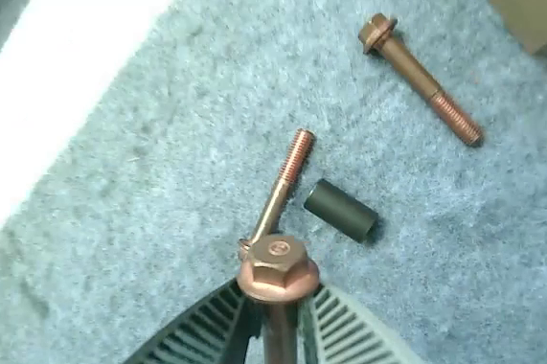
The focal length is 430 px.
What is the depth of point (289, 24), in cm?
22.2
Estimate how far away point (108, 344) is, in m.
0.265
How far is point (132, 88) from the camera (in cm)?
24.6
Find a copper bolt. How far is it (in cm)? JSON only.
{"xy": [376, 35], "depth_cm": 19.7}
